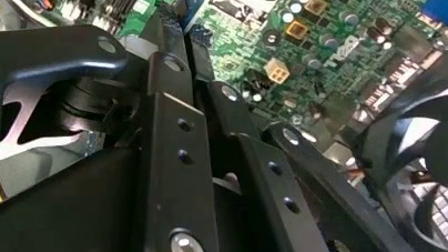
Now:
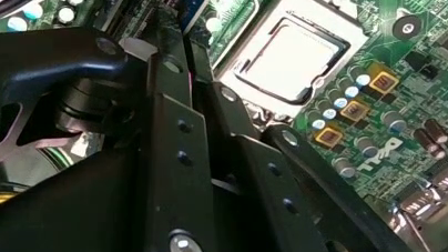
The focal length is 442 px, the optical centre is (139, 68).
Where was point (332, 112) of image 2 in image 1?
[297, 6]
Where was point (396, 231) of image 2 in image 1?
[358, 122]
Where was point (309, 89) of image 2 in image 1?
out of view
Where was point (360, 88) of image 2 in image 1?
out of view
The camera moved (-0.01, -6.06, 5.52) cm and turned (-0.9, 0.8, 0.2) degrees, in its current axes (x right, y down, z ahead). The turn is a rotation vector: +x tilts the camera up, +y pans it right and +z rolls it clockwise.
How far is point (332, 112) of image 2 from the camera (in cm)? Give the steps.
Match in image 1: (297, 6)
Lens distortion: small
Corrected for the turn = (297, 6) rotated by (0.9, -0.8, -0.2) degrees = (290, -1)
Shift in y = -1 - 112 = -113 px
Pixels from centre = -1 - 68 = -69 px
Depth = (focal length · move down - pixels from centre · move ahead) / shift = (442 · (-6.06) - (-69) · 5.52) / (-113) = (-2678.52 - (-380.88)) / (-113) = -2297.64 / (-113) = 20.3 cm
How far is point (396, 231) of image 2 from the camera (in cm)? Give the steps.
Match in image 1: (358, 122)
Lens distortion: small
Corrected for the turn = (358, 122) rotated by (0.9, -0.8, -0.2) degrees = (350, 114)
Shift in y = 114 - 231 = -117 px
Pixels from centre = 114 - 68 = 46 px
Depth = (focal length · move down - pixels from centre · move ahead) / shift = (442 · (-6.06) - 46 · 5.52) / (-117) = (-2678.52 - 253.92) / (-117) = -2932.44 / (-117) = 25.1 cm
